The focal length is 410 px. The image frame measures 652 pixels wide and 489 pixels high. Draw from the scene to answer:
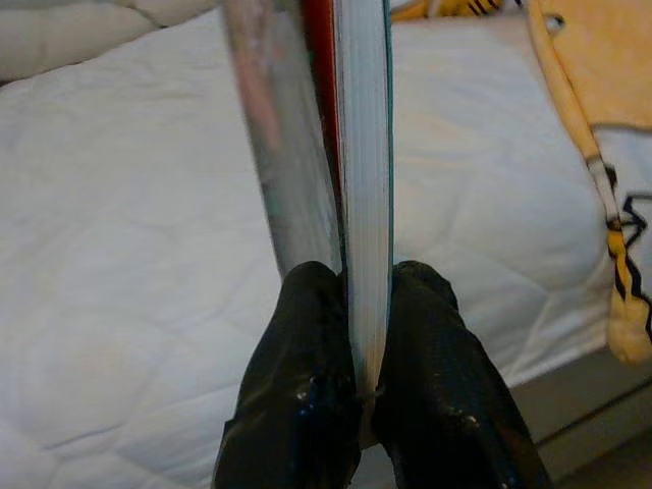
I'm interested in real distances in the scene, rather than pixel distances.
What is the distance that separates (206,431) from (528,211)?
316 millimetres

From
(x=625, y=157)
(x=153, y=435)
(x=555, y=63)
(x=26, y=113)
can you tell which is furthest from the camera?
(x=26, y=113)

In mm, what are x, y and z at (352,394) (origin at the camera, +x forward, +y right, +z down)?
(63, 4, 23)

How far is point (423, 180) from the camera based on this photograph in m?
0.403

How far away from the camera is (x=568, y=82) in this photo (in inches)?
16.73

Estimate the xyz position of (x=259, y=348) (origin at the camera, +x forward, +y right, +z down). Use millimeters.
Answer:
(67, -11, 17)

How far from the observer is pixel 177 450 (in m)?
0.302

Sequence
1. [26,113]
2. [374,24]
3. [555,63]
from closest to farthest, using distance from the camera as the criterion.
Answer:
[374,24] → [555,63] → [26,113]

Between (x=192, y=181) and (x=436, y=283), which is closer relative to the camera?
(x=436, y=283)

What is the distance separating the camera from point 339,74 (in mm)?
63

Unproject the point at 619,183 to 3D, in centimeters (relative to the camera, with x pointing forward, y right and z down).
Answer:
(34.8, 24.8, -4.9)

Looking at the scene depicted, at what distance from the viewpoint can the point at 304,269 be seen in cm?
8.1

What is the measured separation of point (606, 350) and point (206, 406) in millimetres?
326

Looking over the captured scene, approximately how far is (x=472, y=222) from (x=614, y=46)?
10.13 inches

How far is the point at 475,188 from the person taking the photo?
0.381 metres

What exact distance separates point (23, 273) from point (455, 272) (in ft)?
1.401

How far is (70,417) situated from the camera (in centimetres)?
30.6

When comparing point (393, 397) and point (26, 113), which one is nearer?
point (393, 397)

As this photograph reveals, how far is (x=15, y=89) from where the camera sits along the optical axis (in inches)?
38.31

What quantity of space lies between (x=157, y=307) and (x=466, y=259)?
0.264 meters

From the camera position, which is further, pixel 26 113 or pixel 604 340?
pixel 26 113

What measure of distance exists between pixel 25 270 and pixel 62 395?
18.2 cm

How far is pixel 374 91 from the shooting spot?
0.207ft
